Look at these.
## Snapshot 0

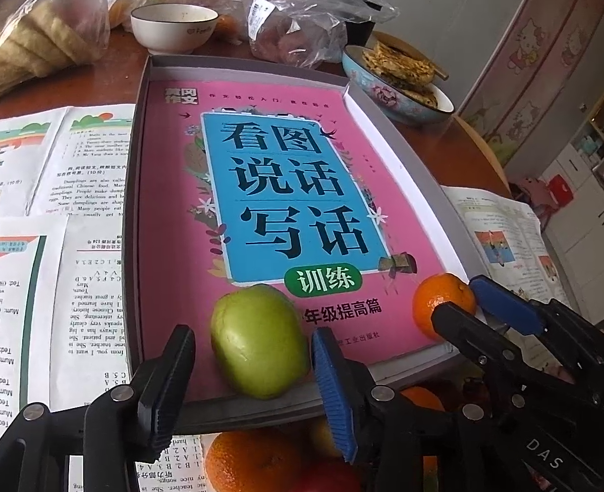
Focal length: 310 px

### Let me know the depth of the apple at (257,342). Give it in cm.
The camera is separated from the apple at (257,342) by 10.5 cm.

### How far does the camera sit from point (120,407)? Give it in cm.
From where the picture was taken, point (120,407) is about 6.2 cm away.

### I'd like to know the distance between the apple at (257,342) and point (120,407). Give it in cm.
Taking depth into account, the apple at (257,342) and point (120,407) are 5.2 cm apart.

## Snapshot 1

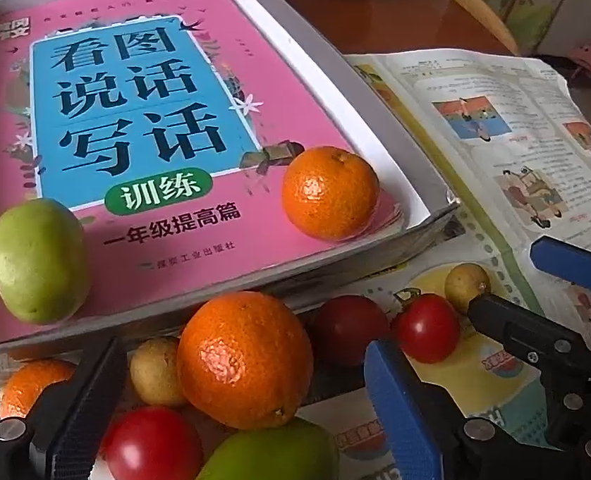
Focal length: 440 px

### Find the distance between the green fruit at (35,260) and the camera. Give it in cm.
From the lens, the green fruit at (35,260) is about 12.2 cm away.

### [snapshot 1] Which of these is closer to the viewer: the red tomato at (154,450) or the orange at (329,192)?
Weighing the red tomato at (154,450) against the orange at (329,192) for camera distance, the nearer is the red tomato.

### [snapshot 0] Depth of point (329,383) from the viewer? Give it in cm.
Point (329,383) is at a depth of 9.2 cm.

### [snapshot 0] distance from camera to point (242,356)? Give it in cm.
Seen from the camera, point (242,356) lies at a depth of 10.5 cm.

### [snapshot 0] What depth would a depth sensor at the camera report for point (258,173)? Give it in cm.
The z-distance from the camera to point (258,173) is 21.5 cm.

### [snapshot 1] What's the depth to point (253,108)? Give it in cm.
The image puts point (253,108) at a depth of 23.9 cm.

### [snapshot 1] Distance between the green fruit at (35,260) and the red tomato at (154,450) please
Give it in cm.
In the real scene, the green fruit at (35,260) and the red tomato at (154,450) are separated by 7.1 cm, point to point.

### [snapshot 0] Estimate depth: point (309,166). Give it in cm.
The z-distance from the camera to point (309,166) is 24.0 cm.

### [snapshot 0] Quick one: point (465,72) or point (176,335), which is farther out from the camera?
Between point (176,335) and point (465,72), the more distant from the lens is point (465,72).

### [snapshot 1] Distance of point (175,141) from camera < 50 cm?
yes

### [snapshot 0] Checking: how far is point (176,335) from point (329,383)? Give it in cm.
The distance separating point (176,335) and point (329,383) is roughly 5.6 cm.

